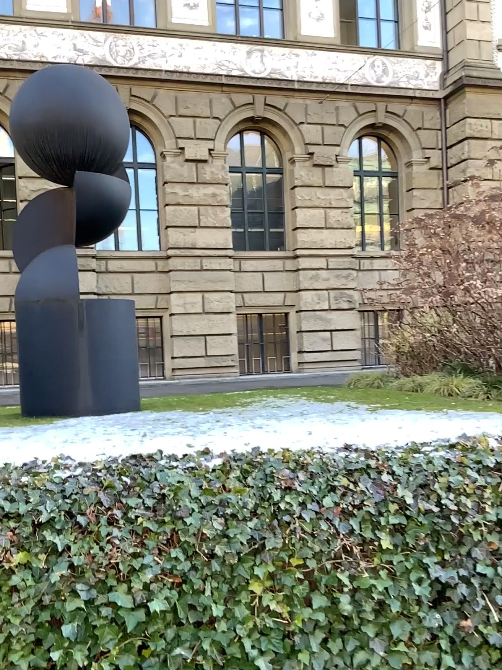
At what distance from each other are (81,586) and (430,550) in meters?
1.36

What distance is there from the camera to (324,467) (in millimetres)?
2871

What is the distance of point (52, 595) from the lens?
223cm

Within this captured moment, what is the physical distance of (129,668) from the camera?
89.3 inches

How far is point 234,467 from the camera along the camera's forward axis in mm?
2773

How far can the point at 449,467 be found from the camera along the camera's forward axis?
3003 millimetres

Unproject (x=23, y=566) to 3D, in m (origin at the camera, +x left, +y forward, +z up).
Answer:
(0.76, 2.24, -0.77)

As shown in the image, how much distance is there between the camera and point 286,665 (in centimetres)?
244

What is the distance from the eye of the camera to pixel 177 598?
2355 mm

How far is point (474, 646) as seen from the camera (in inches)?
104

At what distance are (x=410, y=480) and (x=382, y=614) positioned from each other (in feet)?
1.88

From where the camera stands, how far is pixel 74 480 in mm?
2645

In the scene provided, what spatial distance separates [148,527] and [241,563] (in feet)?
1.19

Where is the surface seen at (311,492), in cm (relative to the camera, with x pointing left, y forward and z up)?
(-24, 267, -63)

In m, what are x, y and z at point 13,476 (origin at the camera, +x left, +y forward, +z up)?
(0.91, 2.58, -0.54)
